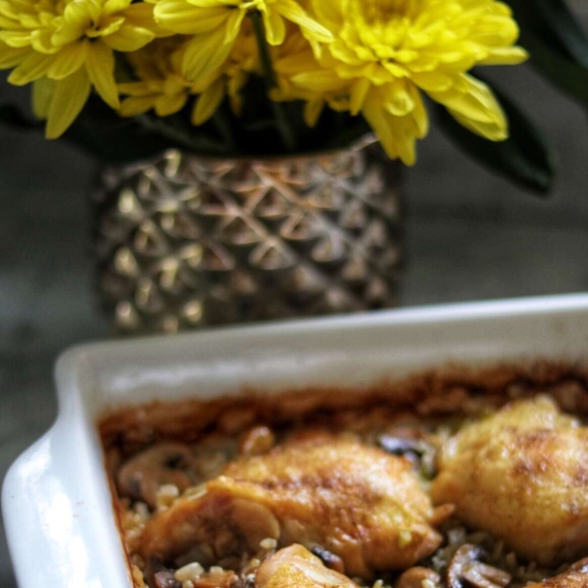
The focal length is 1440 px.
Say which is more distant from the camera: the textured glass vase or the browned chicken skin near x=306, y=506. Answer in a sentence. Seen from the camera, of the textured glass vase and the browned chicken skin near x=306, y=506 the further one is the textured glass vase.
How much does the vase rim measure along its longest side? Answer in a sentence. Measured along its longest side, the vase rim is about 100 mm.
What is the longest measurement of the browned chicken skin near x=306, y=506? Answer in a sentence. The real-world length of the browned chicken skin near x=306, y=506 comes to approximately 89 mm.
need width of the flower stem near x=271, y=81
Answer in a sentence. The flower stem near x=271, y=81 is approximately 4 mm in width.
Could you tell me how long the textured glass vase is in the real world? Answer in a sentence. The span of the textured glass vase along its longest direction is 113 mm.
